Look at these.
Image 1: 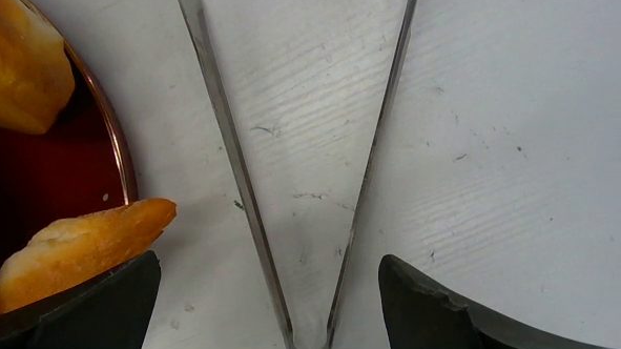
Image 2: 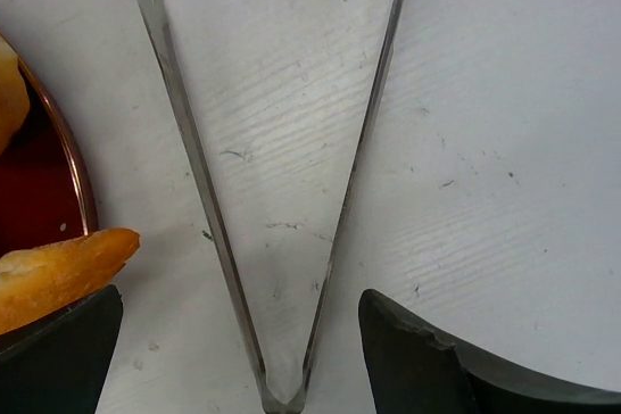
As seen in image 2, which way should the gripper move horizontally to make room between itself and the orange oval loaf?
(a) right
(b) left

a

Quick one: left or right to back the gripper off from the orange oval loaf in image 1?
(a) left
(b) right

b

